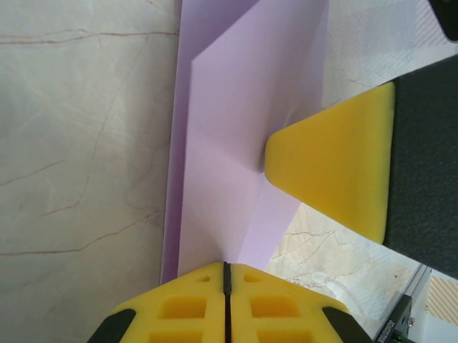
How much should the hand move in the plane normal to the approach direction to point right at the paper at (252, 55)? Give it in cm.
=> You'd move 1.0 cm right and 6.5 cm up.
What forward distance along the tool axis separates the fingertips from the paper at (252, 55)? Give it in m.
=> 0.052 m or so.
